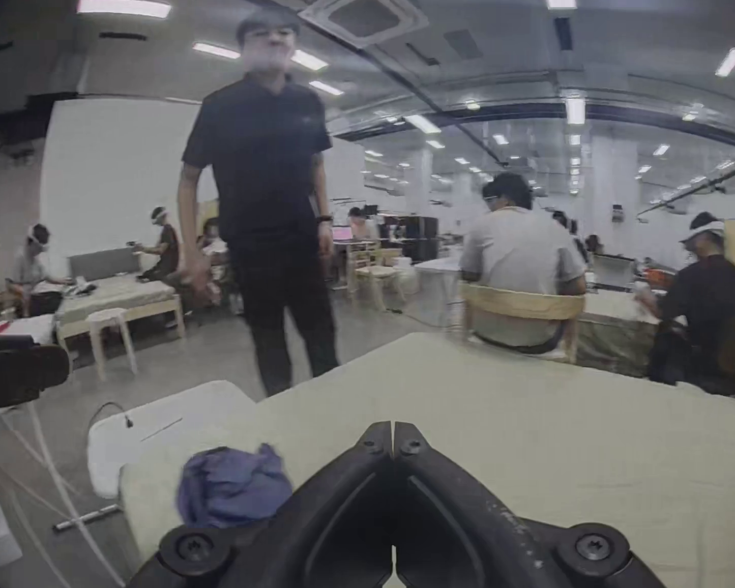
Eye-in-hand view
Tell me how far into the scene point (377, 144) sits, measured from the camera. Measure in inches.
267.3in
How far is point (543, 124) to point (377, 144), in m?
4.314m
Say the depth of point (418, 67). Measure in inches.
225.6in
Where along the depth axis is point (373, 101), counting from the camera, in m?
6.666m
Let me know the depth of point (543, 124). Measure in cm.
550.8cm
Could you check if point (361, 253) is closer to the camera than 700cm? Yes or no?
yes
